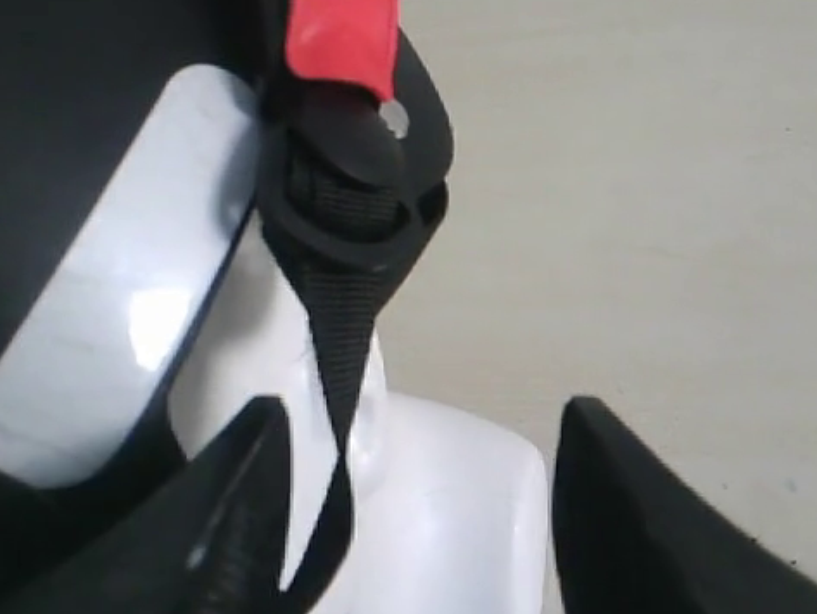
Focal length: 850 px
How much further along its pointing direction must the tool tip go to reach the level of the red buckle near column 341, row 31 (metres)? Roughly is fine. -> The red buckle near column 341, row 31 is 0.05 metres ahead.
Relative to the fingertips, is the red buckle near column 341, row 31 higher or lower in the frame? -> The red buckle near column 341, row 31 is higher in the frame.
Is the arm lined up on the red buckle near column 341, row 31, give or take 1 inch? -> no
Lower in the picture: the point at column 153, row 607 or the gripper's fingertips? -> In the picture, the point at column 153, row 607 appears lower than the gripper's fingertips.
